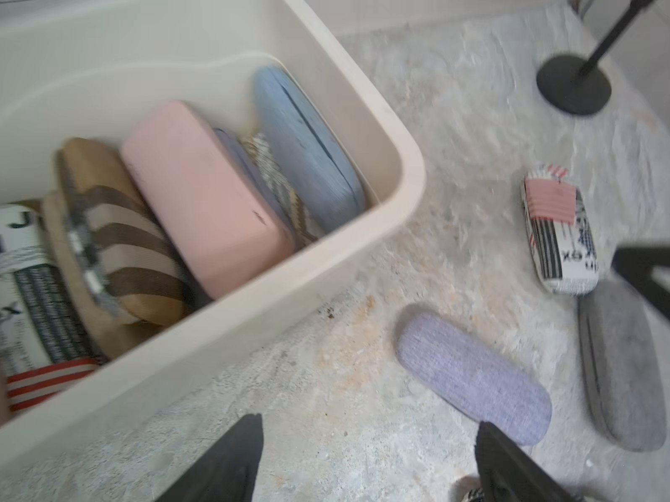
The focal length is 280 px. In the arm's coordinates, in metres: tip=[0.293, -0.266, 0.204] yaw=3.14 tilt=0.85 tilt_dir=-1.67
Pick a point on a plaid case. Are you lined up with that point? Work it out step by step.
Plaid case: pixel (135, 276)
Going straight down, the gripper lands at: (350, 395)
Offset right in the picture ≈ -0.142 m
Offset up in the picture ≈ 0.072 m
Picture right, in the arm's axes = (cos(yaw), sin(yaw)) = (cos(3.14), sin(3.14)) = (-1.000, 0.002)
Picture up, in the arm's axes = (-sin(yaw), cos(yaw)) = (-0.002, -1.000)
Move = offset right × picture right + offset up × picture up = -0.142 × (-1.000, 0.002) + 0.072 × (-0.002, -1.000) = (0.142, -0.072) m
Target = tip + move = (0.293, -0.266) + (0.142, -0.072) = (0.435, -0.338) m
Length of the move = √(0.142² + (-0.072)²) = 0.159 m
Lined up (within 0.02 m)? 0.159 ≥ 0.02, so no
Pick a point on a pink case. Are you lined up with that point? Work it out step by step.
Pink case: pixel (230, 236)
Going straight down, the gripper lands at: (350, 395)
Offset right in the picture ≈ -0.097 m
Offset up in the picture ≈ 0.109 m
Picture right, in the arm's axes = (cos(yaw), sin(yaw)) = (cos(3.14), sin(3.14)) = (-1.000, 0.002)
Picture up, in the arm's axes = (-sin(yaw), cos(yaw)) = (-0.002, -1.000)
Move = offset right × picture right + offset up × picture up = -0.097 × (-1.000, 0.002) + 0.109 × (-0.002, -1.000) = (0.097, -0.109) m
Target = tip + move = (0.293, -0.266) + (0.097, -0.109) = (0.390, -0.375) m
Length of the move = √(0.097² + (-0.109)²) = 0.146 m
Lined up (within 0.02 m)? 0.146 ≥ 0.02, so no
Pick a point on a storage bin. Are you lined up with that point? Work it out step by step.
Storage bin: pixel (82, 65)
Going straight down, the gripper lands at: (350, 395)
Offset right in the picture ≈ -0.197 m
Offset up in the picture ≈ 0.208 m
Picture right, in the arm's axes = (cos(yaw), sin(yaw)) = (cos(3.14), sin(3.14)) = (-1.000, 0.002)
Picture up, in the arm's axes = (-sin(yaw), cos(yaw)) = (-0.002, -1.000)
Move = offset right × picture right + offset up × picture up = -0.197 × (-1.000, 0.002) + 0.208 × (-0.002, -1.000) = (0.197, -0.208) m
Target = tip + move = (0.293, -0.266) + (0.197, -0.208) = (0.490, -0.474) m
Length of the move = √(0.197² + (-0.208)²) = 0.286 m
Lined up (within 0.02 m)? 0.286 ≥ 0.02, so no
